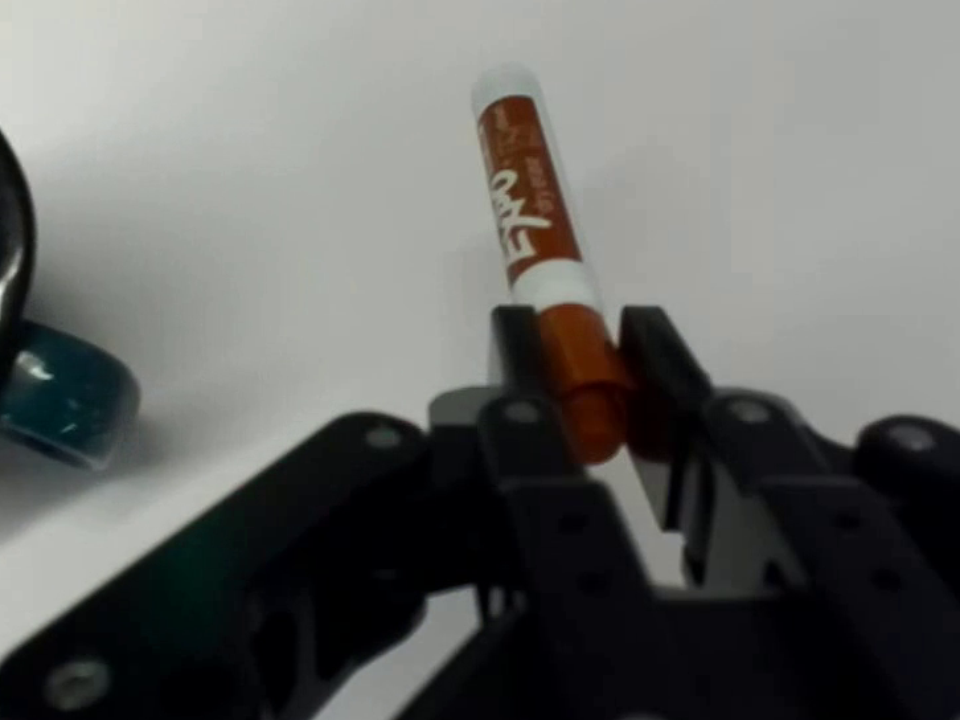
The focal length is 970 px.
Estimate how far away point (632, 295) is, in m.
0.374
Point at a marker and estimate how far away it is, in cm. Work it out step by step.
Position in the image: (554, 283)
Endpoints: (507, 277), (581, 255)
Apparent span = sqrt((581 - 507)^2 + (277 - 255)^2) = 77 px
True span: about 1.4 cm
Depth = focal length * true span / apparent span = 970 * 1.4 / 77 = 17.6 cm
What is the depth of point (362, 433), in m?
0.120
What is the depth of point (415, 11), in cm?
37.4
